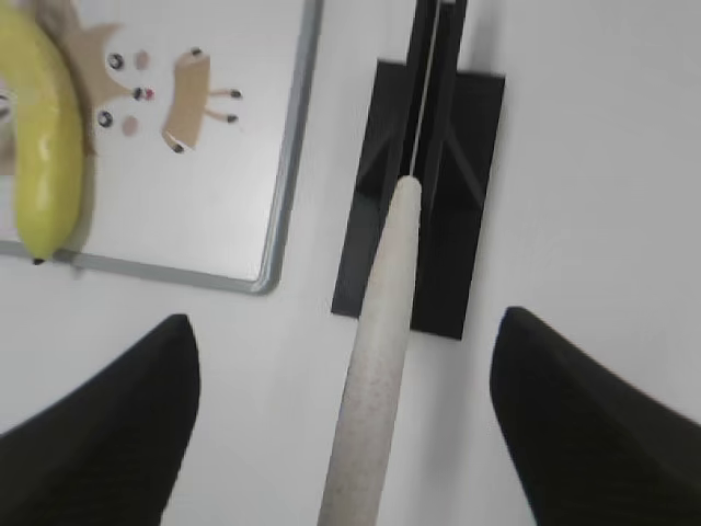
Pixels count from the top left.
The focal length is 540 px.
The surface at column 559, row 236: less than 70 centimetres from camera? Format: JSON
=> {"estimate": true}
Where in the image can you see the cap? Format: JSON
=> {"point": null}
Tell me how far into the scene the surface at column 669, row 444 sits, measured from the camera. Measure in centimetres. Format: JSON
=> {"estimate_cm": 7.0}
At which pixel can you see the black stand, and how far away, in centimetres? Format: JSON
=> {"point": [460, 164], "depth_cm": 25.7}
